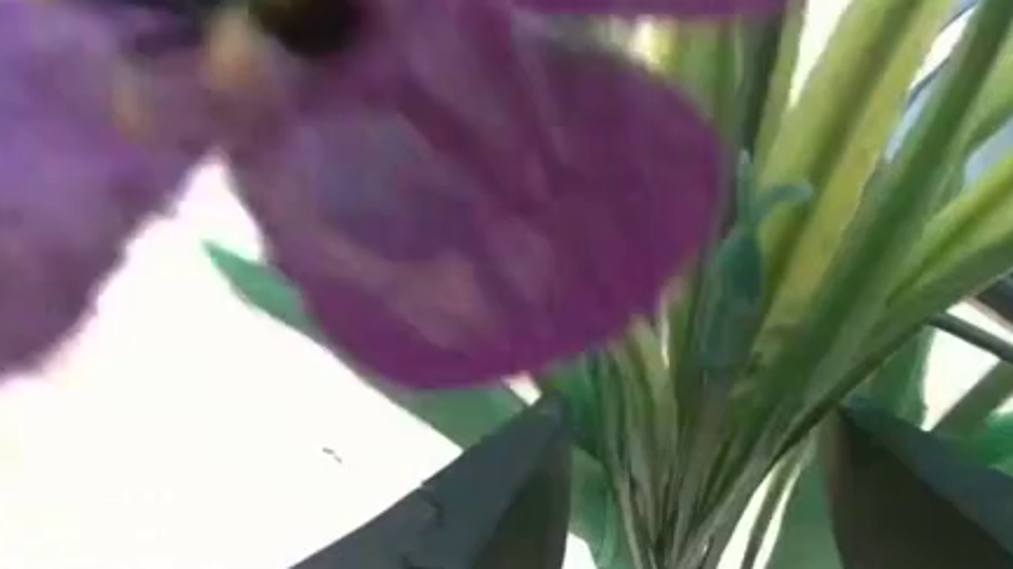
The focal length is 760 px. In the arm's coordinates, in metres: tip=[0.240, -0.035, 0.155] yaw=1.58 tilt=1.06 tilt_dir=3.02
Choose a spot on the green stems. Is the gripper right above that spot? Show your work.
Green stems: pixel (681, 460)
Going straight down, the gripper lands at: (697, 417)
Error right in the image ≈ -0.003 m
Error up in the image ≈ -0.006 m
Image right, in the arm's axes = (cos(yaw), sin(yaw)) = (cos(1.58), sin(1.58)) = (-0.009, 1.000)
Image up, in the arm's axes = (-sin(yaw), cos(yaw)) = (-1.000, -0.009)
Move = error right × image right + error up × image up = -0.003 × (-0.009, 1.000) + (-0.006) × (-1.000, -0.009) = (0.006, -0.003) m
Target = tip + move = (0.240, -0.035) + (0.006, -0.003) = (0.246, -0.038) m
Length of the move = √(0.006² + (-0.003)²) = 0.007 m
Lined up (within 0.02 m)? 0.007 < 0.02, so yes
